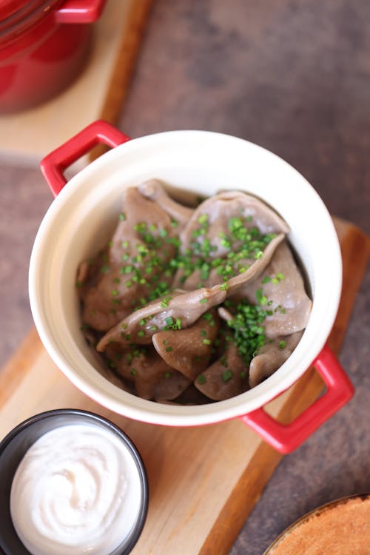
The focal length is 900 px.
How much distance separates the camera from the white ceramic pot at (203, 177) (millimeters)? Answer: 408
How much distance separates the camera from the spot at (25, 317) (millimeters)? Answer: 520
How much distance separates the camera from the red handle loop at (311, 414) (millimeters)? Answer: 370
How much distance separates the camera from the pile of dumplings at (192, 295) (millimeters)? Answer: 382
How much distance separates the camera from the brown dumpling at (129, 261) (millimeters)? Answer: 407
